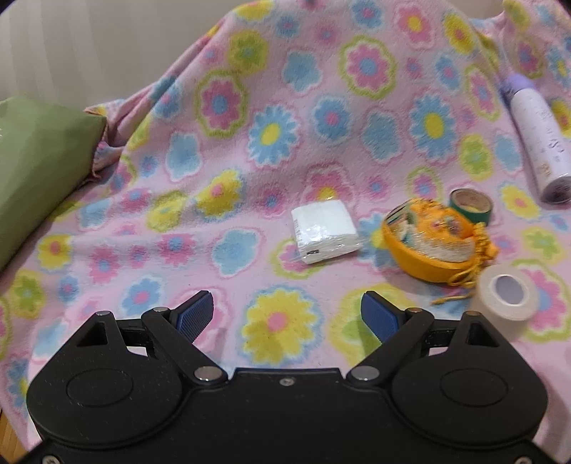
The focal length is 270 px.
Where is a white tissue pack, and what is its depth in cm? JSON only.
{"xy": [326, 232], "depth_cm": 20.9}
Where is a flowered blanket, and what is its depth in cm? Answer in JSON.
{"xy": [373, 105], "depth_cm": 25.6}
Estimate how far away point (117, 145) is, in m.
0.341
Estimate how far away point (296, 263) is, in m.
0.218
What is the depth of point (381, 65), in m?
0.244
